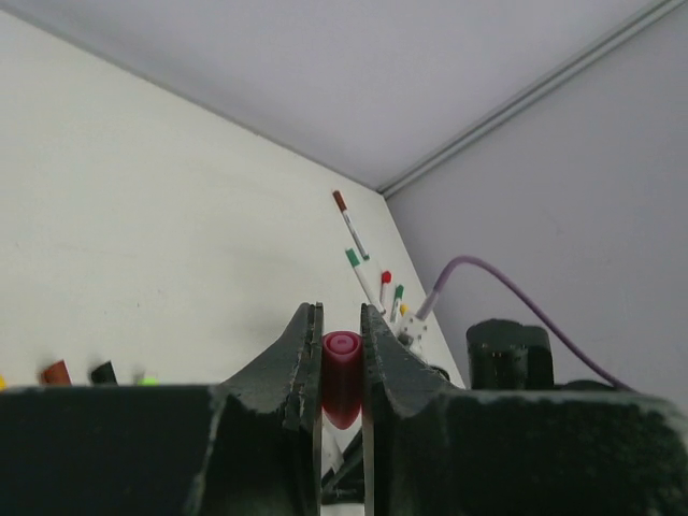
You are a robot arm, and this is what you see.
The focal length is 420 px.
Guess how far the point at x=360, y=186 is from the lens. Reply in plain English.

The point at x=360, y=186 appears at a camera distance of 89.3 centimeters.

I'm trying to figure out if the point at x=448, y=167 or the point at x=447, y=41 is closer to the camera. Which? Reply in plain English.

Of the point at x=447, y=41 and the point at x=448, y=167, the one nearer the lens is the point at x=447, y=41.

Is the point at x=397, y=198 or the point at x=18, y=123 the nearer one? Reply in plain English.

Between the point at x=397, y=198 and the point at x=18, y=123, the one closer to the camera is the point at x=18, y=123.

